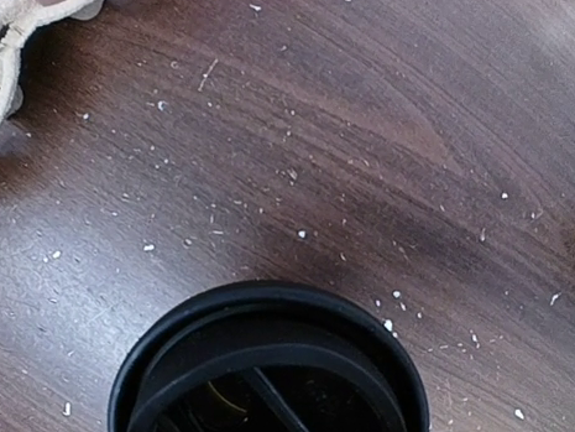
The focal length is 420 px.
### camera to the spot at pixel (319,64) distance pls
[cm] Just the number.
19.8

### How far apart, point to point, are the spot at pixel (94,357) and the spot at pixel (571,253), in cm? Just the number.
26.6

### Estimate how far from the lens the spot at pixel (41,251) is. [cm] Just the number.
18.8

